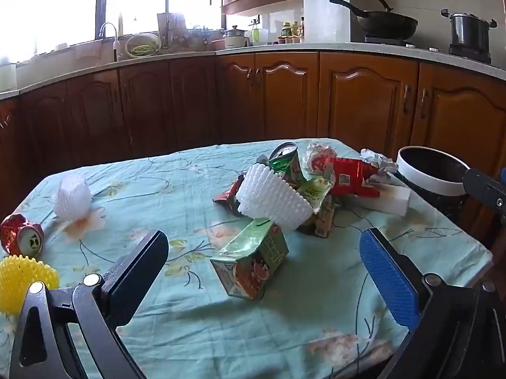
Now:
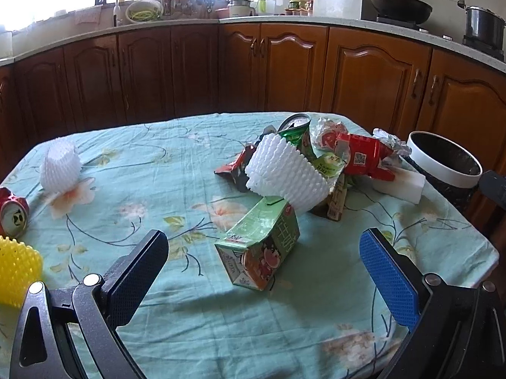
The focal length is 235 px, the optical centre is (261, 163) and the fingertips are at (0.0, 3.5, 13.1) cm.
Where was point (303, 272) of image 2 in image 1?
[291, 283]
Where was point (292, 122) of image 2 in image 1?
[280, 151]
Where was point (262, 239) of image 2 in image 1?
[250, 254]
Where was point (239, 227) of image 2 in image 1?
[231, 245]
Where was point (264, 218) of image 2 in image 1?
[253, 237]
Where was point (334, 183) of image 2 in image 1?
[320, 204]
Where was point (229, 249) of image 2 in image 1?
[221, 263]
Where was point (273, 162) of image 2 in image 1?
[257, 188]
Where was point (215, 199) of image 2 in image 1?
[213, 224]
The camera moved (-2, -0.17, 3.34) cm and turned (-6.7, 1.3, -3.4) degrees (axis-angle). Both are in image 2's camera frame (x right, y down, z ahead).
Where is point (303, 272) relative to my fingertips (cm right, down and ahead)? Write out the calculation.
Match in image 1: (291, 283)
Lens distortion: large, but it mostly cancels out here
Without the rotation = (291, 283) rotated by (6.7, -1.3, 3.4) degrees = (278, 251)
Parallax in x = 278 − 303 = -25 px
Pixels from centre = 278 − 261 = 17 px
Depth = (focal length × move right − pixels from centre × move ahead) / parallax = (235 × (-2) − 17 × 3.34) / (-25) = (-470 − 56.78) / (-25) = -526.78 / (-25) = 21.1 cm
Right of the camera ≈ 4.1 cm
Down from the camera ≈ 10.7 cm
Offset = (right, down, depth) − fingertips = (4.1, 10.7, 21.1) − (0.0, 3.5, 13.1) = (4.1, 7.2, 8.0) cm
Is that point where the fingertips would close? no
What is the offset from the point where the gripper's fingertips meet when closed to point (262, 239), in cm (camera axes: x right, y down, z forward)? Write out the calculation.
Match in image 1: (250, 254)
Lens distortion: too large to triangulate
Depth ≈ 17.6 cm
Right of the camera ≈ 0.1 cm
Down from the camera ≈ 5.9 cm
Offset = (right, down, depth) − fingertips = (0.1, 5.9, 17.6) − (0.0, 3.5, 13.1) = (0.1, 2.4, 4.5) cm
Is that point where the fingertips would close? no
